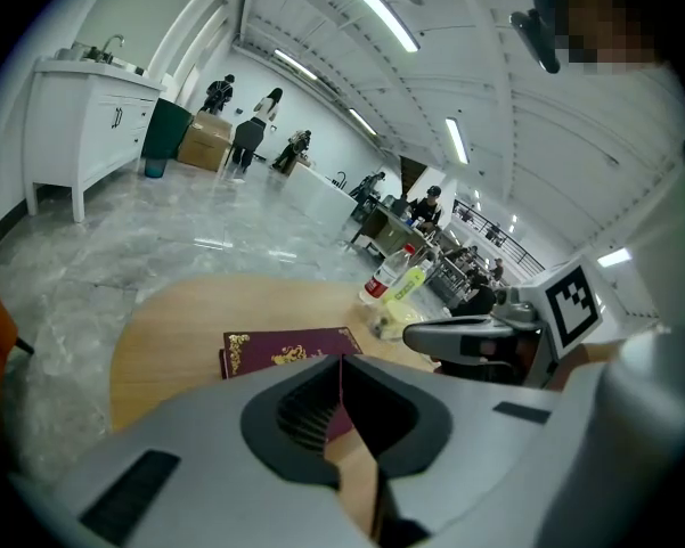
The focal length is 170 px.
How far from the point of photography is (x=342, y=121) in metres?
4.109

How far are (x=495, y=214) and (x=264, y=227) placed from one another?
233.95 inches

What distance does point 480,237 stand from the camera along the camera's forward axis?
436.6 cm

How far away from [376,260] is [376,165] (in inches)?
166.26

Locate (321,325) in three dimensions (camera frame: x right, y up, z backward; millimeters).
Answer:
(-45, -112, -363)

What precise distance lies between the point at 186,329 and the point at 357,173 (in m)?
6.228

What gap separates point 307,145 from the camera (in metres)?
4.052

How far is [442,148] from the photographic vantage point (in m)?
3.290

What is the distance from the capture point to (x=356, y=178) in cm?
540.1

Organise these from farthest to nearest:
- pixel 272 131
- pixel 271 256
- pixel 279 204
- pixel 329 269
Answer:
1. pixel 272 131
2. pixel 279 204
3. pixel 329 269
4. pixel 271 256

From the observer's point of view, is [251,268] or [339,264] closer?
[251,268]

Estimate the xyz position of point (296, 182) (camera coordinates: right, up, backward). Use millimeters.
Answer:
(-822, 1658, -2825)

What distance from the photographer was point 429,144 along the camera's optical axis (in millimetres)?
3406

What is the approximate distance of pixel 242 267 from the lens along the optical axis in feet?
3.143

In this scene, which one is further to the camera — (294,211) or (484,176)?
(484,176)

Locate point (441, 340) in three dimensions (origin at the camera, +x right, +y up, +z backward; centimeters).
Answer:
(8.7, -5.8, -13.3)

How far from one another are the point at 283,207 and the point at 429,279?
145.85 inches

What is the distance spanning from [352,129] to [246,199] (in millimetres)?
4668

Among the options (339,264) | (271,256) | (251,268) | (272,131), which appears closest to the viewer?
(251,268)

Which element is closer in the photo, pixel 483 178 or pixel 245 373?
pixel 245 373

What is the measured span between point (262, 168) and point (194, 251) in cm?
389.4

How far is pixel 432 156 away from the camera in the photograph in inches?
155.78

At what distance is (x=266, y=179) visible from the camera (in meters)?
2.908
